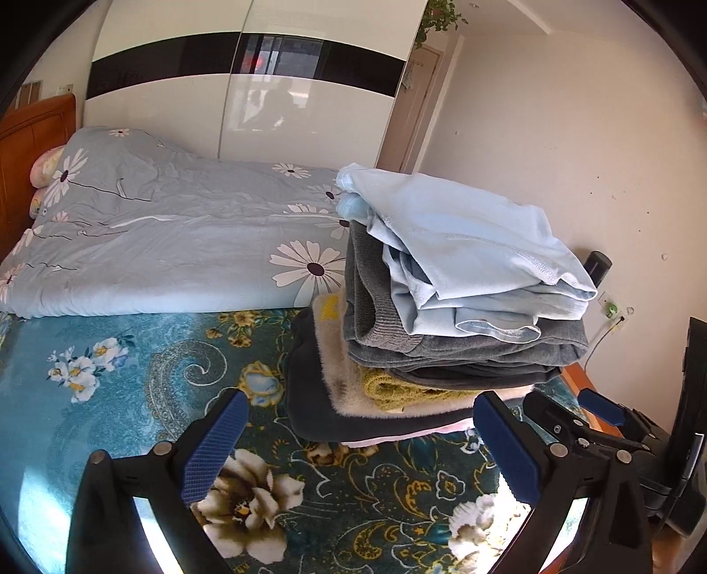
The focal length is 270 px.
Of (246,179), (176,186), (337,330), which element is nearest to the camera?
(337,330)

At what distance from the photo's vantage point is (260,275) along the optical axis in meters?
0.525

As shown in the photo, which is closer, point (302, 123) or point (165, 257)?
point (165, 257)

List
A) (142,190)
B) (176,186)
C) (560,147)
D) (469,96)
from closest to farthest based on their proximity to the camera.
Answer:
(142,190)
(176,186)
(560,147)
(469,96)

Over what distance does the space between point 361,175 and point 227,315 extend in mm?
397

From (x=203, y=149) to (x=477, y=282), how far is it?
1764 mm

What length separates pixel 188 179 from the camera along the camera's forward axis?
874 mm

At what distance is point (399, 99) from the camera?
2556 millimetres

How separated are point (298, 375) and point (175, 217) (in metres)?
0.661

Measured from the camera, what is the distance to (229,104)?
43.45 inches

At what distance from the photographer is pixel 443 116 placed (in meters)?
2.439

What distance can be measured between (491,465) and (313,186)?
1.112 meters

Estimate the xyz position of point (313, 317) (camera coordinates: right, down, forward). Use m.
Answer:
(-0.068, 0.011, 0.410)

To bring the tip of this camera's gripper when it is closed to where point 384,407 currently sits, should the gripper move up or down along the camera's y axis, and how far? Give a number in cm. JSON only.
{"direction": "down", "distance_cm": 6.4}

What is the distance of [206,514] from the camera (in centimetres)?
22.7

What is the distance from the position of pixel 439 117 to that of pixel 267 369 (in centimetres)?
337.6

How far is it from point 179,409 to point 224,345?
0.144 m

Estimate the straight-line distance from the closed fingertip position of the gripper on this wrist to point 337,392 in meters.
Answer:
0.181

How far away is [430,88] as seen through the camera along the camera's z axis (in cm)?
242.7

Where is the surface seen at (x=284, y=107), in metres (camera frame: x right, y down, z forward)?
(-0.434, -1.213, 1.235)

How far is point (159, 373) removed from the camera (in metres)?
0.356

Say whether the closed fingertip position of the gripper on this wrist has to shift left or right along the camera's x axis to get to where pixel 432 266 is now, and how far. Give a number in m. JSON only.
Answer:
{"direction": "right", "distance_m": 0.044}

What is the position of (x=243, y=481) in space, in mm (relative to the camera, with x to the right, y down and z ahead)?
(-149, 224, 280)

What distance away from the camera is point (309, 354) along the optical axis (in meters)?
0.349

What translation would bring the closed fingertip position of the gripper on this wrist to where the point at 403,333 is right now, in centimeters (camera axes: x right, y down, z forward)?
(3.0, -2.0, 4.5)

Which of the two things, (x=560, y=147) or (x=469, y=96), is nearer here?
(x=560, y=147)

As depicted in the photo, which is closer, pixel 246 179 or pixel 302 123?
pixel 246 179
